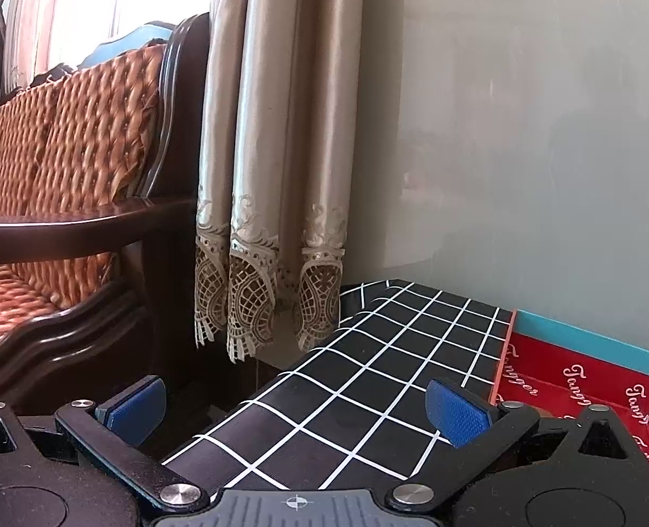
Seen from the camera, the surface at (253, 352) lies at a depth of 52.0 cm.
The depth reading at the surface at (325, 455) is 21.2 cm.
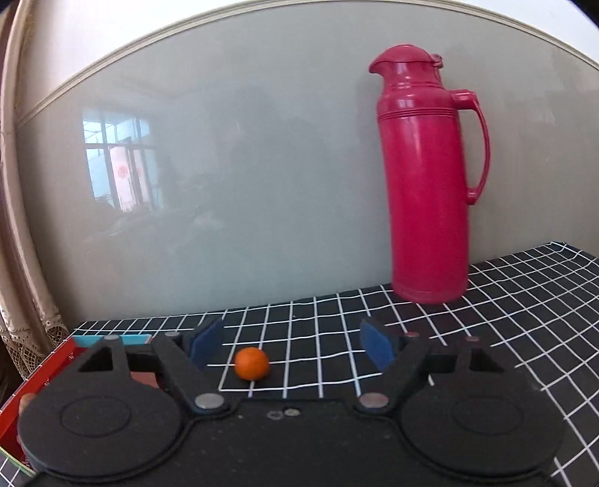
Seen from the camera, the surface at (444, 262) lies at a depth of 35.9 cm.
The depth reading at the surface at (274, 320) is 41.9 cm.
